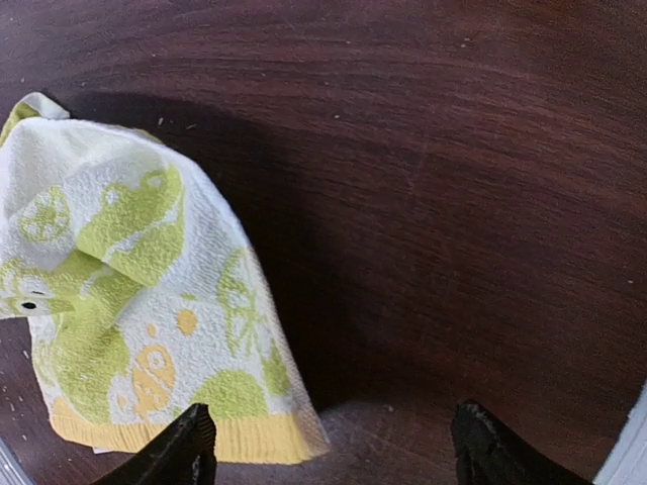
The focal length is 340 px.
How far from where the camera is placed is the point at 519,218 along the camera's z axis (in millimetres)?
107

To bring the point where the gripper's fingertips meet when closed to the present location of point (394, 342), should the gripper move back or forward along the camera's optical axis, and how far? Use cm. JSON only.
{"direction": "forward", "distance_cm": 2.5}

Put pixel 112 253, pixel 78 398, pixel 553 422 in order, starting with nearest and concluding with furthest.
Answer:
1. pixel 553 422
2. pixel 112 253
3. pixel 78 398

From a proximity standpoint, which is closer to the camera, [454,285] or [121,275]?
[454,285]

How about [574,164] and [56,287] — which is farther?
[56,287]

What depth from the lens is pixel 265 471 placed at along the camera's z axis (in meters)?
0.13

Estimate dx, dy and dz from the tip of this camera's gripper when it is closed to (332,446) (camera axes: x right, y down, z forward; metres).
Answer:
(0.000, 0.029, 0.030)

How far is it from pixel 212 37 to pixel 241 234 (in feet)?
0.37

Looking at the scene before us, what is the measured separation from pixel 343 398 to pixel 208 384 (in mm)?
60

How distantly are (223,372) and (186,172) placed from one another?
0.272 feet

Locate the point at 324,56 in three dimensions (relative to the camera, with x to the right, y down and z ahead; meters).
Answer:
(-0.002, -0.078, 0.130)

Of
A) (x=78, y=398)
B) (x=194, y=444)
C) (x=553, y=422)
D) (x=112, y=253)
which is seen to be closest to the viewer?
(x=194, y=444)

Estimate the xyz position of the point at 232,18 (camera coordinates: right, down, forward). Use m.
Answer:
(-0.050, -0.114, 0.146)

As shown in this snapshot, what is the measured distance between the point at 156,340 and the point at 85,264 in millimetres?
49

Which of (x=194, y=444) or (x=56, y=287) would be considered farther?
(x=56, y=287)

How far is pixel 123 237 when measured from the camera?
0.12 meters

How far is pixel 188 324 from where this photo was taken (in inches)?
5.45

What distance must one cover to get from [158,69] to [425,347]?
191 millimetres

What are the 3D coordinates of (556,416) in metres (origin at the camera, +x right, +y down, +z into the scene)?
(0.086, 0.066, 0.097)

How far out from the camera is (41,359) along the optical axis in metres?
0.16

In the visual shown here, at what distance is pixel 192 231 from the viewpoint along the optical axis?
11.6 cm

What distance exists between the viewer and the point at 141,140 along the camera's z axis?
4.94 inches

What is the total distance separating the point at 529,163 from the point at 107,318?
193 millimetres

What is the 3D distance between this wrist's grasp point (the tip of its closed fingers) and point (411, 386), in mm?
36

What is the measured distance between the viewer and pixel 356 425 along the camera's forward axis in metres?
0.12

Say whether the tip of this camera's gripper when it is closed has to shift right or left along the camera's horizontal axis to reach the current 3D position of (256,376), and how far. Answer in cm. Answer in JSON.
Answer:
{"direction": "left", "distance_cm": 2.9}

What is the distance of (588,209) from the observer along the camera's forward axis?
0.324ft
